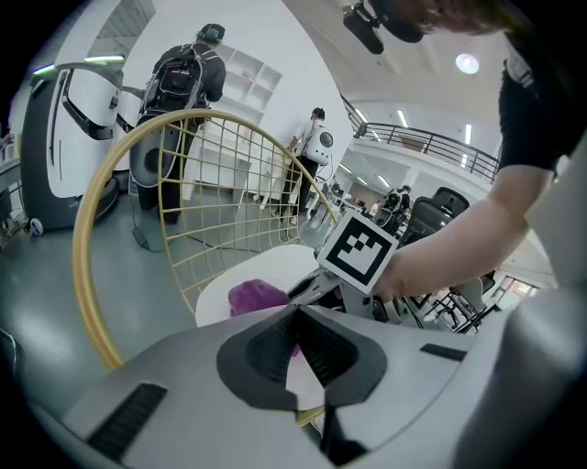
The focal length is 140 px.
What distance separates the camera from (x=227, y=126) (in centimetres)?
144.8

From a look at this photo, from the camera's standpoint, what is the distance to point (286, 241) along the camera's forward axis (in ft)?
4.850

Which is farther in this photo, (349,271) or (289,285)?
(289,285)

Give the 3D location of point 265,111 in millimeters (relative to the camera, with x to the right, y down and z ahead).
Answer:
(-422, -1724, 1494)

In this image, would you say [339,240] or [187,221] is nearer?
[339,240]

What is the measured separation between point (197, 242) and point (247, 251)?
37.9 centimetres

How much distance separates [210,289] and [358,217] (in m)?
0.247

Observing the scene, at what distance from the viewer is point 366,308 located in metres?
0.128

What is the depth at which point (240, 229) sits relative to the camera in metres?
1.291

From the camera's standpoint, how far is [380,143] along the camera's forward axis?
10.721 feet

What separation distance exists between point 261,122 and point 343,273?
2227 millimetres

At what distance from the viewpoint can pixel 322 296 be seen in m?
0.146

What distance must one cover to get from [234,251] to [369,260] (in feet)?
3.342

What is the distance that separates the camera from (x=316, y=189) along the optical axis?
0.463 meters

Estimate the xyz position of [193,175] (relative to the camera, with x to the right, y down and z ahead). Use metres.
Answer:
(-1.079, -0.644, 1.186)

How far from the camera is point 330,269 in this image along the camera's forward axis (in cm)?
13.4

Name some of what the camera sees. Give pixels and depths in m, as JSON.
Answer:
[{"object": "seat", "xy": [215, 299], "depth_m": 0.196}, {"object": "cloth", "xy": [255, 294], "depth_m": 0.187}]
